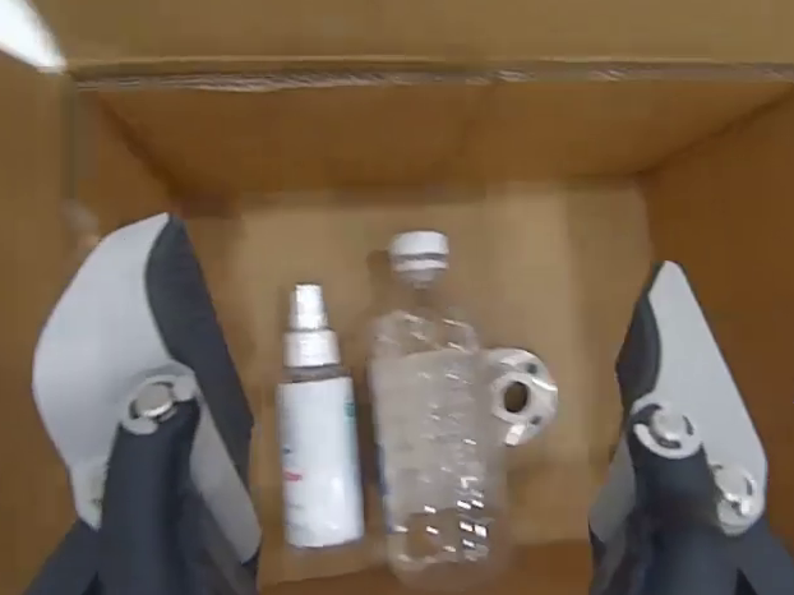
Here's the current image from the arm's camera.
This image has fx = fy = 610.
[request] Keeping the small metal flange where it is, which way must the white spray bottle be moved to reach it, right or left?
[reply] right
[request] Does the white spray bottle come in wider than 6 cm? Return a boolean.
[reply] false
